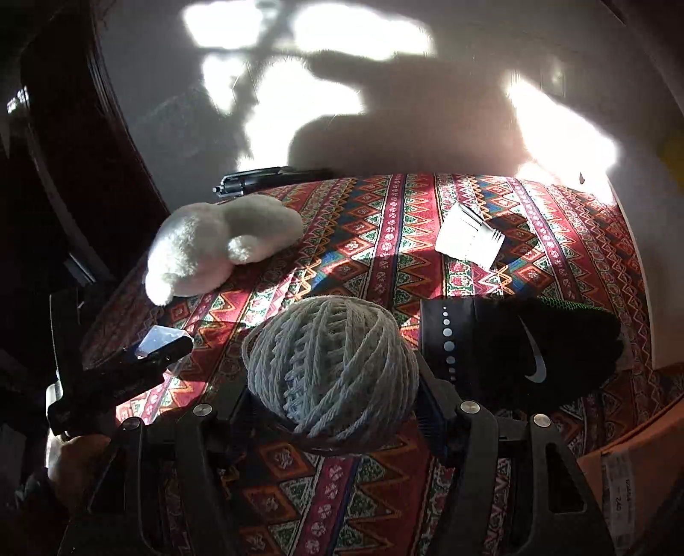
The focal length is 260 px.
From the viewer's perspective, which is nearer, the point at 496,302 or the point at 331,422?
the point at 331,422

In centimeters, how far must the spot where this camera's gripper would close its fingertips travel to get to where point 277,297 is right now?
14.3

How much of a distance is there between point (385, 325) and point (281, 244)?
22.9cm

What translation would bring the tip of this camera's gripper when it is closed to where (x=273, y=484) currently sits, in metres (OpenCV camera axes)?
(-0.043, 0.094, 0.009)

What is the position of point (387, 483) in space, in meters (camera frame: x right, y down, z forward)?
(0.032, 0.119, 0.128)

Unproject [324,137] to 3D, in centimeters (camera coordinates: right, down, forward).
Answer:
(-2.5, -31.2, 47.3)

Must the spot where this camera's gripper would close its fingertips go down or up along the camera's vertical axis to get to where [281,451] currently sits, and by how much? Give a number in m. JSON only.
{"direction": "down", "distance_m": 0.074}

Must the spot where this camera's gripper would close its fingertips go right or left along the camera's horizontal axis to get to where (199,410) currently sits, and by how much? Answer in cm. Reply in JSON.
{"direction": "left", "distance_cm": 4.6}

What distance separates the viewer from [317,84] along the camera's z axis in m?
0.38

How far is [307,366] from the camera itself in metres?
0.08

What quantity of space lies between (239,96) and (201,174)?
25.3 centimetres

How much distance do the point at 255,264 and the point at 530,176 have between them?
54.8 cm

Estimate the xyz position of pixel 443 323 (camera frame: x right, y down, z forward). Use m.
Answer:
(0.084, 0.026, 0.194)

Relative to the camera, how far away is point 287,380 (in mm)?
82

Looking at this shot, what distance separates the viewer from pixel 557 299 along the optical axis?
0.17 m

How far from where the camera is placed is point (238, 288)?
0.28 m

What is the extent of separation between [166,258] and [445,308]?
0.896 ft

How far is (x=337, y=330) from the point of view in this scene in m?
0.09

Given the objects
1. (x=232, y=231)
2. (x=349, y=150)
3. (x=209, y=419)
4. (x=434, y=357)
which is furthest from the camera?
(x=349, y=150)

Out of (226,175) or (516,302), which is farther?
(226,175)

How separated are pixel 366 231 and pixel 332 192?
12.9 centimetres

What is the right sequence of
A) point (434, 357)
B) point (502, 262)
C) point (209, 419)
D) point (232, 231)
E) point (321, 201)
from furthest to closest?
point (321, 201) → point (232, 231) → point (502, 262) → point (434, 357) → point (209, 419)

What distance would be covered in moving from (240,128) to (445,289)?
543 mm

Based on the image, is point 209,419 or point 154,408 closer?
point 209,419

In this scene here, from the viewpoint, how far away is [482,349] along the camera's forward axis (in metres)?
0.17

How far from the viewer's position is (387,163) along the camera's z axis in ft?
1.60

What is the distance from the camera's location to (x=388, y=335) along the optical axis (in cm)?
9.0
